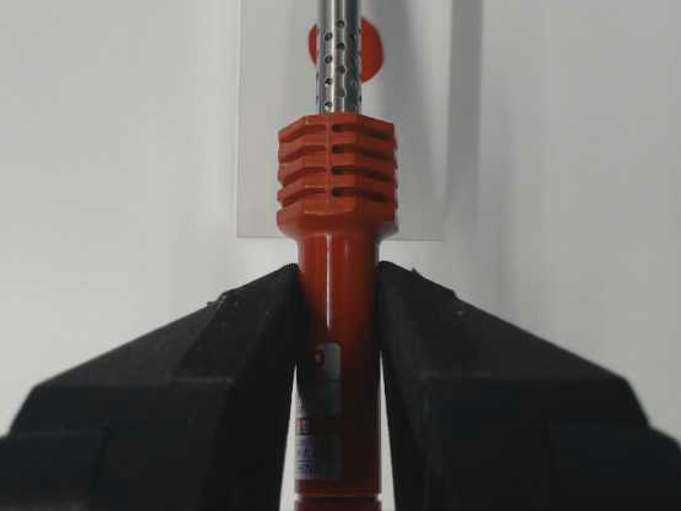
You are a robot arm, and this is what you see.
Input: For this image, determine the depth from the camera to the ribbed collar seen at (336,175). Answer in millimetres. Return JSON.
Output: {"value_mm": 150}
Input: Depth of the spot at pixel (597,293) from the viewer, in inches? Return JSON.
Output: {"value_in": 10}
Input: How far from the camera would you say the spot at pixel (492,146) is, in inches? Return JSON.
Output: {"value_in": 9}
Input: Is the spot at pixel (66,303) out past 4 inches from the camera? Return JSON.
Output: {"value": true}
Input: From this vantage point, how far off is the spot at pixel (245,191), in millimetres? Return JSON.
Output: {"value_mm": 221}
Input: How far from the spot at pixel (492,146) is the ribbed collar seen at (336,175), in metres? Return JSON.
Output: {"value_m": 0.10}
